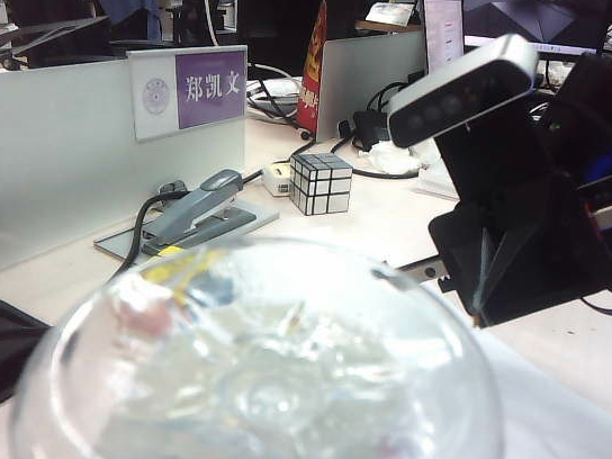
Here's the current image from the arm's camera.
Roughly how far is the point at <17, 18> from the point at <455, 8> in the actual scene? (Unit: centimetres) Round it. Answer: About 150 centimetres.
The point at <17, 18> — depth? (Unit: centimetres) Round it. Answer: About 175 centimetres.
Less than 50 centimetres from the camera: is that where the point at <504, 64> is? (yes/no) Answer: Yes.
